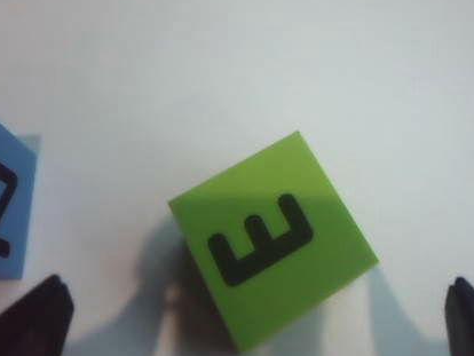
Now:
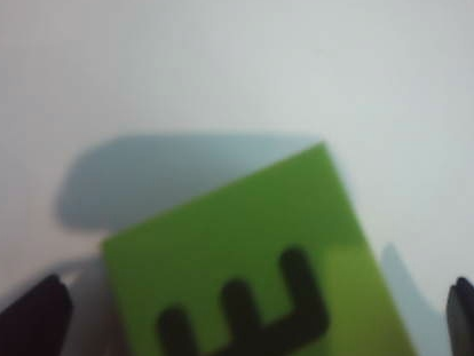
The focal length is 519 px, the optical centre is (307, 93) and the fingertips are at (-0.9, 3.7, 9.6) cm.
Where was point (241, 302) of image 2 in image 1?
[258, 228]
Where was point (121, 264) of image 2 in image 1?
[183, 212]
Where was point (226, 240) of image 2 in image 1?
[243, 194]
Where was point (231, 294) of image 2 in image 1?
[251, 223]
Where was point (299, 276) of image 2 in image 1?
[291, 209]
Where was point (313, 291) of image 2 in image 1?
[300, 216]
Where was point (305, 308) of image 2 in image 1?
[296, 227]
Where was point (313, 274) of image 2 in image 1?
[300, 207]
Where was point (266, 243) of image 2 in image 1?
[269, 193]
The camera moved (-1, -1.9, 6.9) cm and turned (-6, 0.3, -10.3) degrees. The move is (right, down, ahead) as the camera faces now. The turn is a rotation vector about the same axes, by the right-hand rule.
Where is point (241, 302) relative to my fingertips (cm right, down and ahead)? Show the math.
Match in image 1: (258, 228)
Lens distortion: small
With the camera's turn undone = (258, 228) rotated by (6, -0.3, 10.3) degrees = (238, 161)
Disparity in y = 161 - 302 = -141 px
Pixels from centre = 161 - 93 = 68 px
Depth = (focal length * move down - pixels from centre * move ahead) / disparity = (519 * (-1.9) - 68 * 6.9) / (-141) = (-986.1 - 469.2) / (-141) = -1455.3 / (-141) = 10.3 cm
Right of the camera = (x - centre x) * depth / focal length = (241 - 307) * 10.3 / 519 = -1.3 cm
Down from the camera = (y - centre y) * depth / focal length = (302 - 93) * 10.3 / 519 = 4.1 cm
From the fingertips = (right, down, depth) - fingertips = (-1.3, 4.1, 10.3) - (-0.9, 3.7, 9.6) = (-0.4, 0.4, 0.7) cm
Between the fingers? yes
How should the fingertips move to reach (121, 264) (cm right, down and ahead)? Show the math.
Match in image 1: (183, 212)
Lens distortion: small
With the camera's turn undone = (183, 212) rotated by (6, -0.3, 10.3) degrees = (168, 133)
Disparity in y = 133 - 264 = -131 px
Pixels from centre = 133 - 93 = 40 px
Depth = (focal length * move down - pixels from centre * move ahead) / disparity = (519 * (-1.9) - 40 * 6.9) / (-131) = (-986.1 - 276) / (-131) = -1262.1 / (-131) = 9.6 cm
Right of the camera = (x - centre x) * depth / focal length = (121 - 307) * 9.6 / 519 = -3.4 cm
Down from the camera = (y - centre y) * depth / focal length = (264 - 93) * 9.6 / 519 = 3.2 cm
From the fingertips = (right, down, depth) - fingertips = (-3.4, 3.2, 9.6) - (-0.9, 3.7, 9.6) = (-2.5, -0.5, 0.0) cm
Between the fingers? maybe
